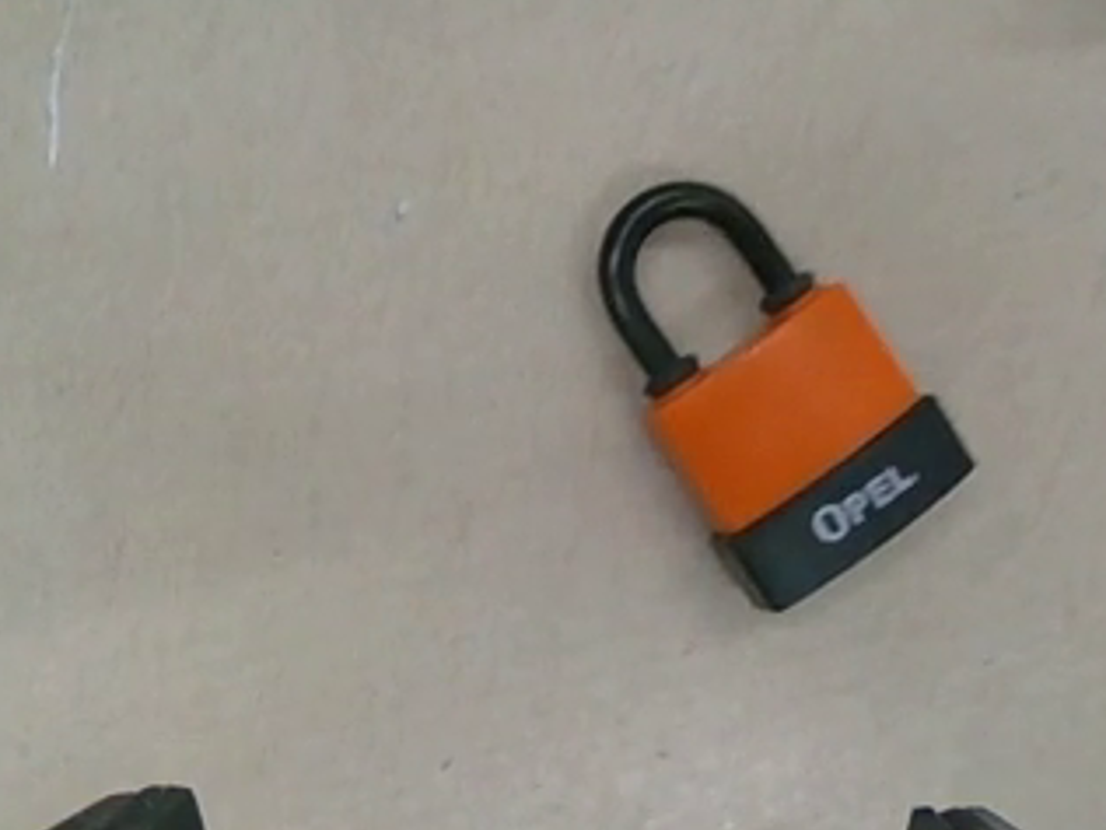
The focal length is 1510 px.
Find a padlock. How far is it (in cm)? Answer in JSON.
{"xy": [806, 439], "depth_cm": 25.6}
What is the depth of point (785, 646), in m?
0.284
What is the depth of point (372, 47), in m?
0.252
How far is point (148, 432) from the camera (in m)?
0.251
